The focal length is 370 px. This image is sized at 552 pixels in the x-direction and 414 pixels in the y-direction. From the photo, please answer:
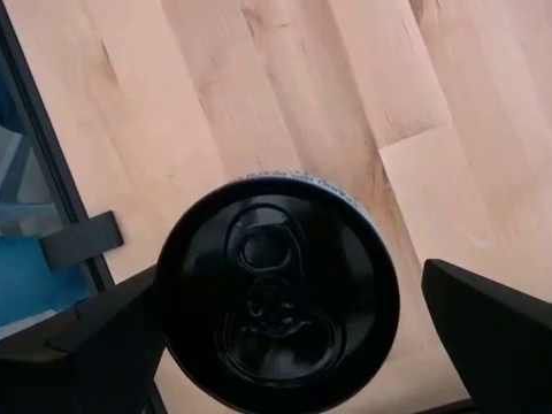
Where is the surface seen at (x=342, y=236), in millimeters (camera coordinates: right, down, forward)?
(16, 7, 89)

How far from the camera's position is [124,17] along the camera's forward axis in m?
0.240

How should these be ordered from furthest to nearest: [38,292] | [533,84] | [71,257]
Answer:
[38,292] → [71,257] → [533,84]

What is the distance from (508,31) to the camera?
0.212 metres

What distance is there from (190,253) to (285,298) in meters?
0.026

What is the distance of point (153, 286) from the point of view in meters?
0.088

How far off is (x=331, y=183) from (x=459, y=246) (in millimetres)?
84

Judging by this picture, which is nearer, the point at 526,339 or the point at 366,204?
the point at 526,339

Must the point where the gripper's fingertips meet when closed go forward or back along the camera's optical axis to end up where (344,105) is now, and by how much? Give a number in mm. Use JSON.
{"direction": "forward", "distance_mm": 117}

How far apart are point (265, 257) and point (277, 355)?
0.025 m

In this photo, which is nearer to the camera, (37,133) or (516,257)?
(516,257)

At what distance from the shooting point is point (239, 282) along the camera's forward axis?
9.2 centimetres

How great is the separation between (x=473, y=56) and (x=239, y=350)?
8.32 inches

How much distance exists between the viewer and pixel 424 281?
0.109 m

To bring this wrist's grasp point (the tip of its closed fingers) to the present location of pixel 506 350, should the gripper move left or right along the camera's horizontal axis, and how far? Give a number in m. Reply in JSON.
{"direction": "right", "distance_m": 0.038}

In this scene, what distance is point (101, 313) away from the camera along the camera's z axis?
0.071m

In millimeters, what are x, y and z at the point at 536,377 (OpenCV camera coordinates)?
(48, 31, 68)

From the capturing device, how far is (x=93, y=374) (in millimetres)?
65

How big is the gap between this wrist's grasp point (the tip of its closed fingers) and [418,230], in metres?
0.140

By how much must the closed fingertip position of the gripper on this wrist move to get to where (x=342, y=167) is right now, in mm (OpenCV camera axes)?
(31, -43, 120)

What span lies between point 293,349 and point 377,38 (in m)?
0.194

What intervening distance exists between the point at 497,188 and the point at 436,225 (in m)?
0.040

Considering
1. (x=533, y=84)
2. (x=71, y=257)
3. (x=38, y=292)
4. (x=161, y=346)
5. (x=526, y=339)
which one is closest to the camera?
(x=526, y=339)

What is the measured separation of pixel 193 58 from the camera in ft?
0.775

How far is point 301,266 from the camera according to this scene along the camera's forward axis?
9.0cm

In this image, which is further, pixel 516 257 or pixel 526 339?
pixel 516 257

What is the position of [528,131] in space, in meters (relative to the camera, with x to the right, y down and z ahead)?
(0.144, -0.043, 0.214)
